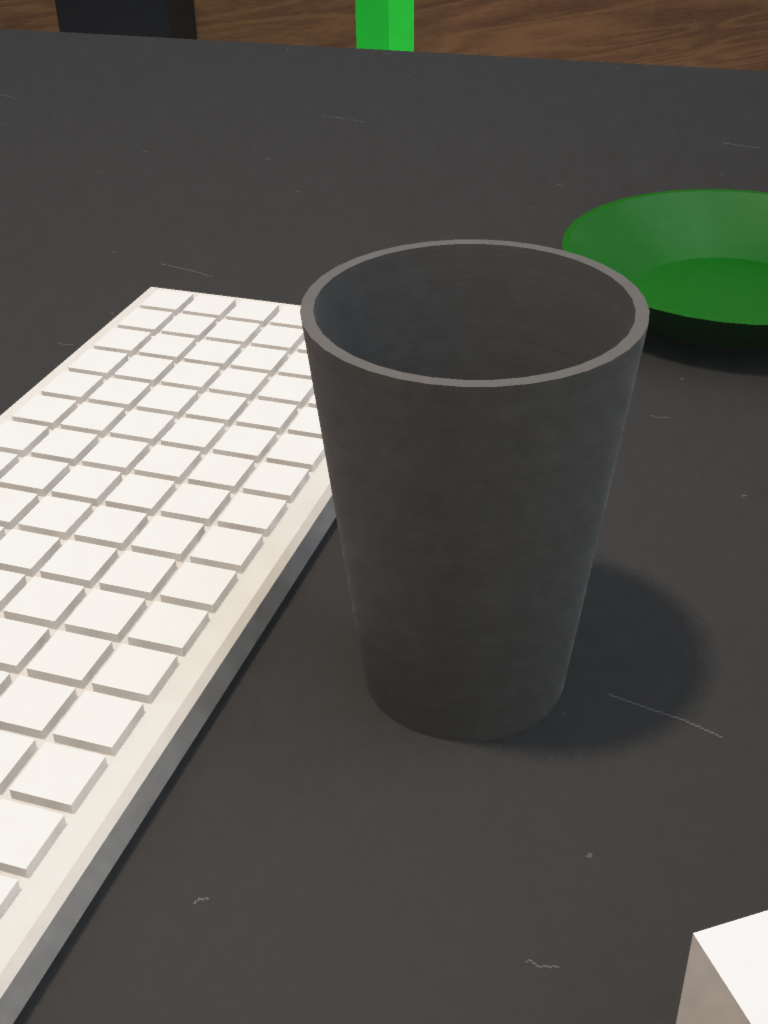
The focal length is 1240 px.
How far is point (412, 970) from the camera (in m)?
0.263
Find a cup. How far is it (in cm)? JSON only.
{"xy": [470, 465], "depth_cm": 26.1}
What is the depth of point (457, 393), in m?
0.250
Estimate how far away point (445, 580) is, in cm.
28.3
